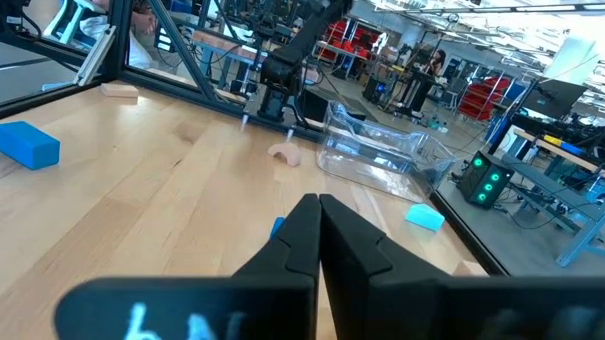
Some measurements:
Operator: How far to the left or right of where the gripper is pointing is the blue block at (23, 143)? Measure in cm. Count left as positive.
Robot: 30.3
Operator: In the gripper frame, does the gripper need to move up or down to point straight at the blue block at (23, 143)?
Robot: down
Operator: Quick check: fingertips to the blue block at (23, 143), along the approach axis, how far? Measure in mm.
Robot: 235
